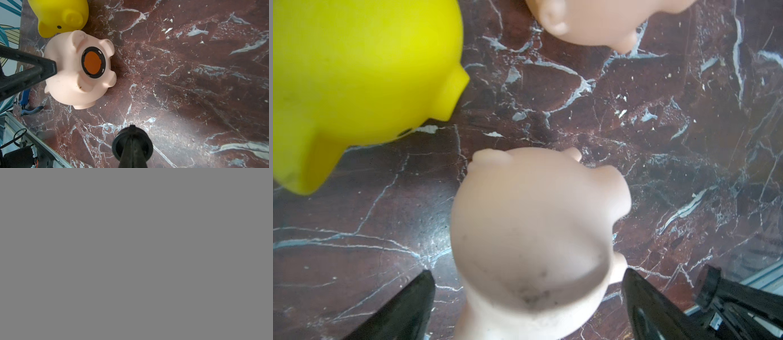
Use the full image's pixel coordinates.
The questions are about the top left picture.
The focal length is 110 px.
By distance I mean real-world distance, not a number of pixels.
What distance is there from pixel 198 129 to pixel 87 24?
0.979 ft

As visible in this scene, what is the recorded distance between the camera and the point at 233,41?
0.14 metres

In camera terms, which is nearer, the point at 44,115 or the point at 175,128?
the point at 175,128

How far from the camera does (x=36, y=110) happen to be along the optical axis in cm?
33.4

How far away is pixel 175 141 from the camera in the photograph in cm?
16.7

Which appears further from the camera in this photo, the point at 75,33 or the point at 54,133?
the point at 54,133

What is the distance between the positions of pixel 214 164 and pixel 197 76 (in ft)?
0.37

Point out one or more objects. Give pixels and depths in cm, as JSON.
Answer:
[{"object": "yellow pig", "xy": [59, 10], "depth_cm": 18.5}]

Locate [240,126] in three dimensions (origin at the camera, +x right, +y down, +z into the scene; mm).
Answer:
(129, 48, 135)

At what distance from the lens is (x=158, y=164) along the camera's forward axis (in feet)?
0.58

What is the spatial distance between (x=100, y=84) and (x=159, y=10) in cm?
15.0

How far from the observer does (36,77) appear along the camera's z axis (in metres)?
0.11

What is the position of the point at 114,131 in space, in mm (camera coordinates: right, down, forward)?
(-41, 89, 216)

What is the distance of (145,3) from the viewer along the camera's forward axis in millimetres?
189

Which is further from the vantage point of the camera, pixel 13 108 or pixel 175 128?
pixel 13 108

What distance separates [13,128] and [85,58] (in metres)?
0.57

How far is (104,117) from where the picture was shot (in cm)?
22.9

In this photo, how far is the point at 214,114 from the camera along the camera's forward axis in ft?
0.48
